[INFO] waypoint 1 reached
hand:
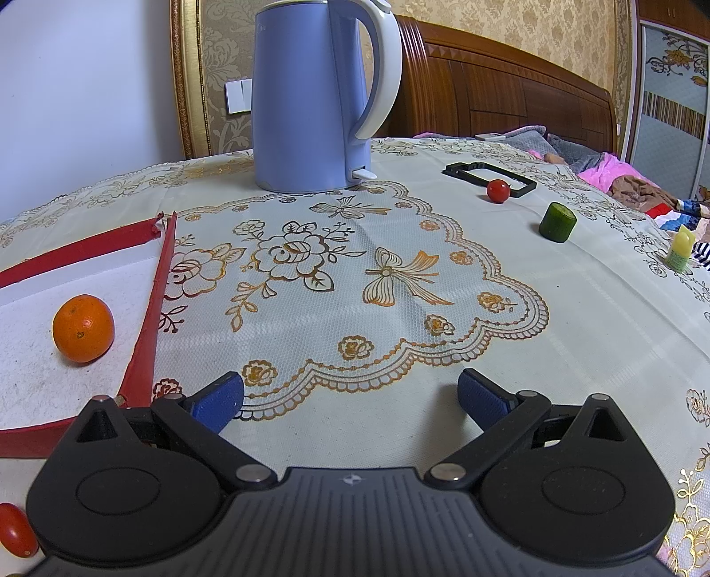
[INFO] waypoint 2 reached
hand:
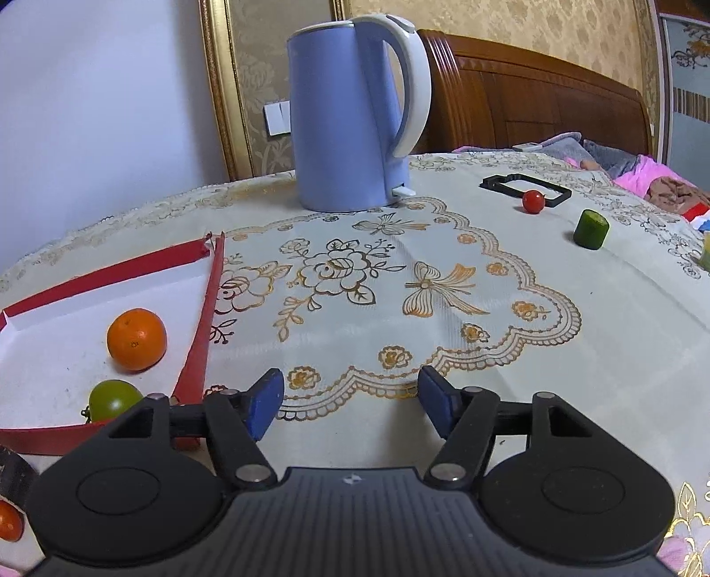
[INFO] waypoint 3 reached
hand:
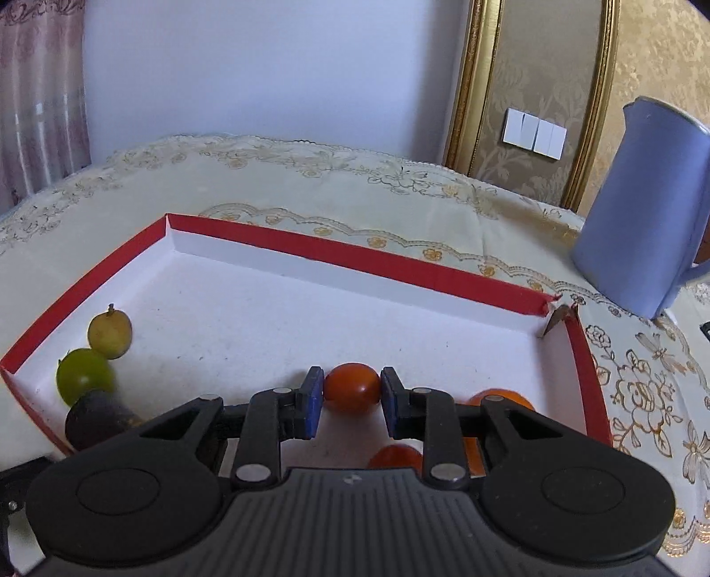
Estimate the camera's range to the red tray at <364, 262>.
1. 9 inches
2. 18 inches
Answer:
1
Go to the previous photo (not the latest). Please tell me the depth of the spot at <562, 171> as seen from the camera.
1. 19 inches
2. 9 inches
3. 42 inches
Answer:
1
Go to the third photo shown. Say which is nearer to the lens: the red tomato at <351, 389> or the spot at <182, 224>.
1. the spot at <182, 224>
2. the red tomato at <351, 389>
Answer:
2
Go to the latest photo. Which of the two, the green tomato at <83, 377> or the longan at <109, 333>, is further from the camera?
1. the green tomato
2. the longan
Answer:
2
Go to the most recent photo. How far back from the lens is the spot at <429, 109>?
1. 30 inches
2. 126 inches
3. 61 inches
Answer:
1
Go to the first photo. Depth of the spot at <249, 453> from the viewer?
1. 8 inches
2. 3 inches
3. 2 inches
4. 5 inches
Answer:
4
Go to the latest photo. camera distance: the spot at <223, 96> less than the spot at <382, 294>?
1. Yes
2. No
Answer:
2
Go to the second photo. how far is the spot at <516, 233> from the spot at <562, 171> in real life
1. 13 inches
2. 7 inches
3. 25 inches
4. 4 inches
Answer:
1
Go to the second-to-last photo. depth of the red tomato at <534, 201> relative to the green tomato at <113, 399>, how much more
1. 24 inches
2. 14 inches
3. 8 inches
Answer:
3
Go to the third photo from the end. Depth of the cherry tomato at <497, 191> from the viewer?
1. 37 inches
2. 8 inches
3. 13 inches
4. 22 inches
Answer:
3
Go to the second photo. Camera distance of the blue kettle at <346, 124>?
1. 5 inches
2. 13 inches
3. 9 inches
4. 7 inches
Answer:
2
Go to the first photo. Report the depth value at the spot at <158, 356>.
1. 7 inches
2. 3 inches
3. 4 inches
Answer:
1
